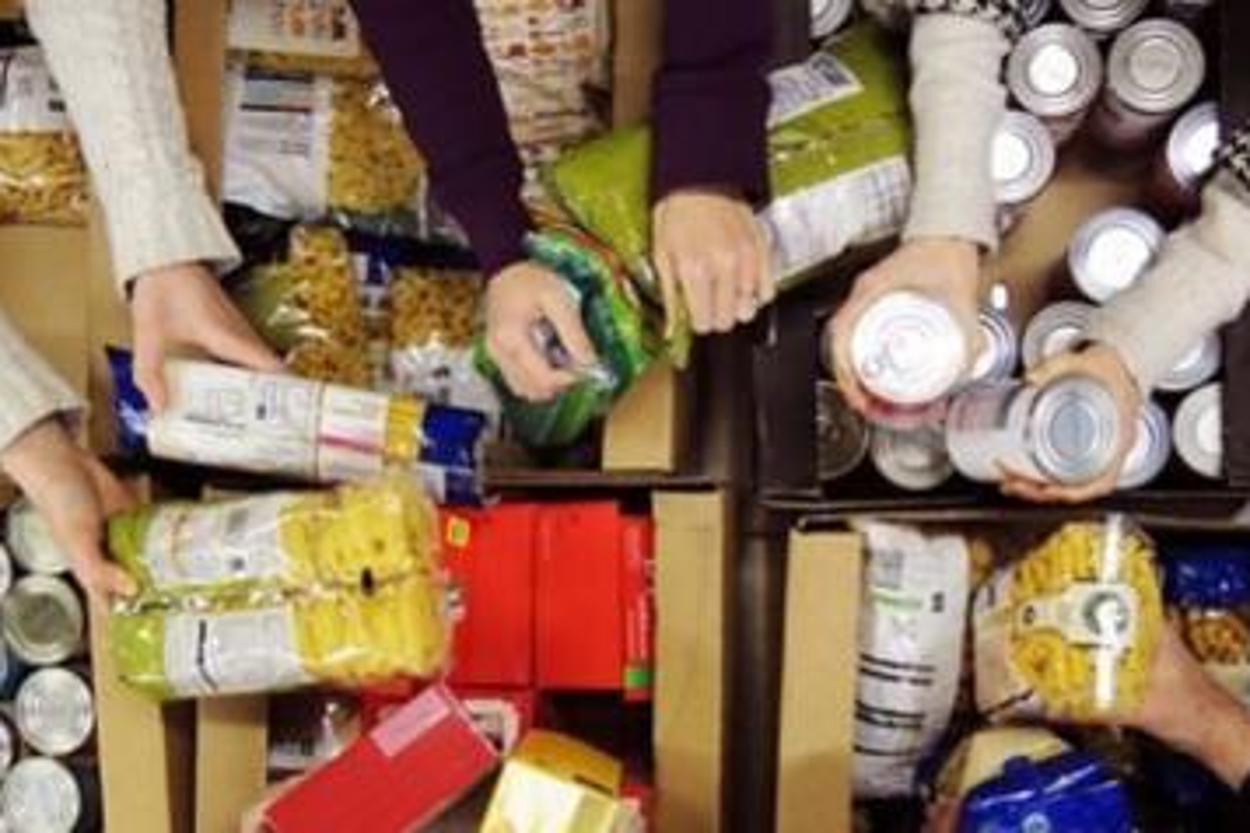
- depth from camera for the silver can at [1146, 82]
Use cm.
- The silver can at [1146, 82] sits 217.4 cm from the camera.
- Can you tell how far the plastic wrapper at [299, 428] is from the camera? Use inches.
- Measured from the camera, the plastic wrapper at [299, 428] is 83.8 in away.
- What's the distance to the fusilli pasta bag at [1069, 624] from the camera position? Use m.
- From where the picture was taken, the fusilli pasta bag at [1069, 624] is about 2.045 m away.
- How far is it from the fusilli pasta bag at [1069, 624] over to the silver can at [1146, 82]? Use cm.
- The Euclidean distance from the fusilli pasta bag at [1069, 624] to the silver can at [1146, 82] measures 39.9 cm.
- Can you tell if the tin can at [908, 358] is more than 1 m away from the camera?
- yes
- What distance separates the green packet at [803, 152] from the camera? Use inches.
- The distance between the lens and the green packet at [803, 152] is 82.9 in.
